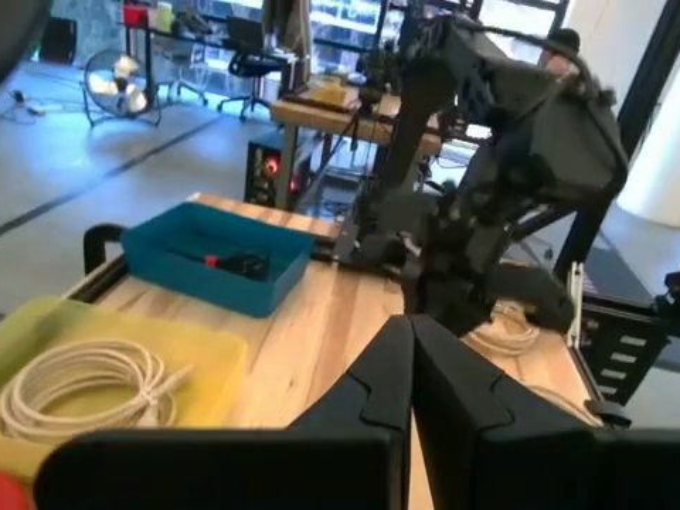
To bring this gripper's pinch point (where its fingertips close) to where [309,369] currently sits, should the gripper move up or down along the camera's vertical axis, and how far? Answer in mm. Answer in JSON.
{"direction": "down", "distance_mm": 130}

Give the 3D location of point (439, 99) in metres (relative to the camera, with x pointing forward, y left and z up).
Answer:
(0.626, -0.138, 0.214)

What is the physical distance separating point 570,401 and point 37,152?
11.850 feet

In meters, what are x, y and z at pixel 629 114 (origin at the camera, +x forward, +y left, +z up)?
(0.693, -0.458, 0.223)

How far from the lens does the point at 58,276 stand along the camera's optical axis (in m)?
2.086

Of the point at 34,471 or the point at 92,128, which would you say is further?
the point at 92,128

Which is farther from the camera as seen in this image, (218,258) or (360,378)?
(218,258)

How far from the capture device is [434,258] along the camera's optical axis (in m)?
0.340

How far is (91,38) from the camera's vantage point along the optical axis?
4541mm

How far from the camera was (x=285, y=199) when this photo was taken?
2.219 m

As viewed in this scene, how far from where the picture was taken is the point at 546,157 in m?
0.281

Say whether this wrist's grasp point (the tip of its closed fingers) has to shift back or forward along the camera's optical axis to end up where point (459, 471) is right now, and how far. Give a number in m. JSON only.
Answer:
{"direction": "back", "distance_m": 0.042}

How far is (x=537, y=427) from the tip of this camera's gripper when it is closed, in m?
0.053

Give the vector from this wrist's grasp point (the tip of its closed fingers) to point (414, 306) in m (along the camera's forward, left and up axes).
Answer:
(0.254, -0.042, -0.021)

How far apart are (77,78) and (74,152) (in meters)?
1.974

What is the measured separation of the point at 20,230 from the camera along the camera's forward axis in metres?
2.361

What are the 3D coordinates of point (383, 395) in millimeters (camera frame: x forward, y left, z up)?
(66, -6, -21)

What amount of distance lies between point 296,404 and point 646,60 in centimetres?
71.6

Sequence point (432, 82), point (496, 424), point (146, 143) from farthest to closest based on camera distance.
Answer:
point (146, 143) > point (432, 82) > point (496, 424)

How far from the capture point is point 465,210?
1.089ft

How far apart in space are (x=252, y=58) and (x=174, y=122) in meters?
0.925

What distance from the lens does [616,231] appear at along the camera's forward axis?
3.719 metres

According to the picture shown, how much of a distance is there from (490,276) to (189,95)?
5.361 meters

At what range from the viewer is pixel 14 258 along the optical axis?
214.5 centimetres

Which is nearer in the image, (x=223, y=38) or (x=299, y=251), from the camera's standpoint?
(x=299, y=251)

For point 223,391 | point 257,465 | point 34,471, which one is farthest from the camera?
point 223,391

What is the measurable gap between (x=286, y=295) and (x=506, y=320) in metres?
0.379
